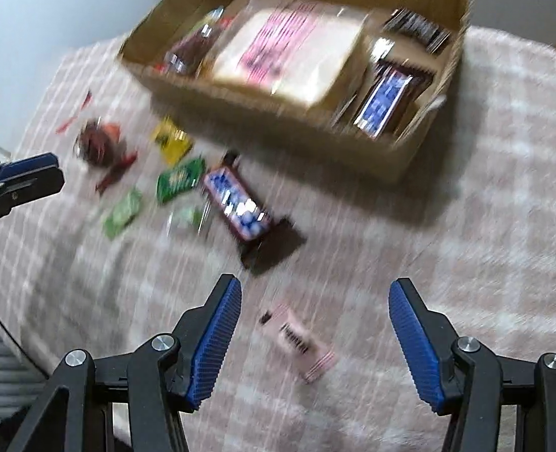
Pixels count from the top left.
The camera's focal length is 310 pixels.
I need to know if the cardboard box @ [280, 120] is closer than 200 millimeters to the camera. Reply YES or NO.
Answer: YES
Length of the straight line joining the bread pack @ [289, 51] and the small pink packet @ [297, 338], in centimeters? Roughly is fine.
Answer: My estimate is 18 centimeters.
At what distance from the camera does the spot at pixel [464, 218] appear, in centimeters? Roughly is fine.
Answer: Roughly 17 centimeters.
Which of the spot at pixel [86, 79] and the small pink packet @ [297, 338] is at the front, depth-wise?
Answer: Looks like the small pink packet @ [297, 338].
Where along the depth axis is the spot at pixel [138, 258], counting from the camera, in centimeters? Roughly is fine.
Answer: Its depth is about 23 centimeters.
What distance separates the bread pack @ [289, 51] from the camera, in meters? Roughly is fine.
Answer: Its depth is about 0.18 meters.
